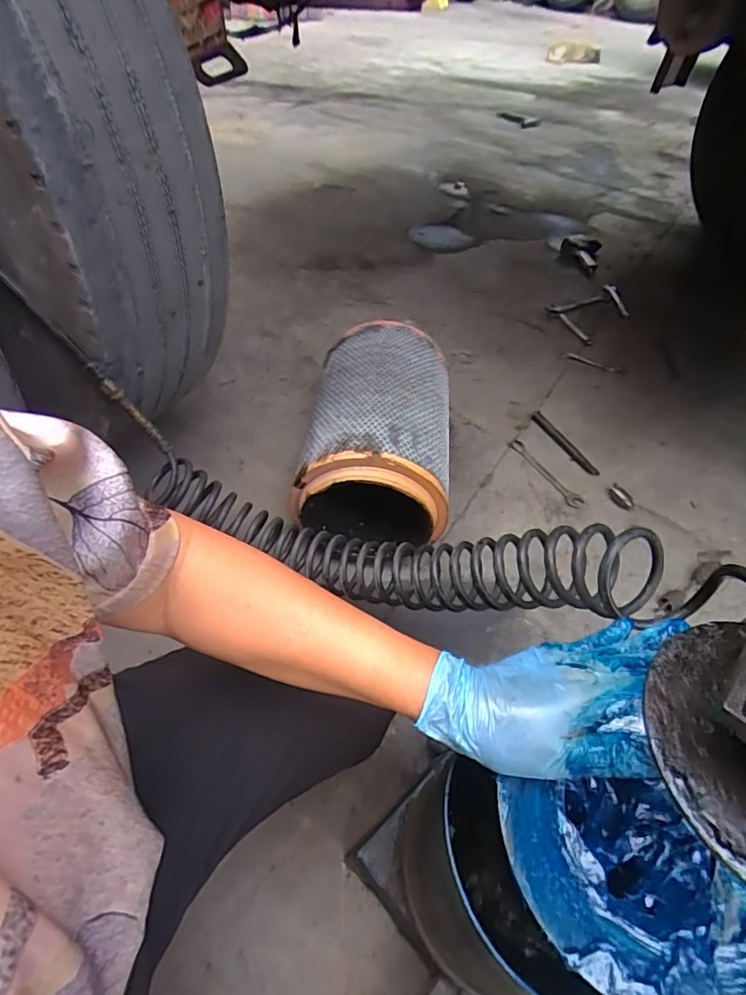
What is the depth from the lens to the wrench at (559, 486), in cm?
118.6
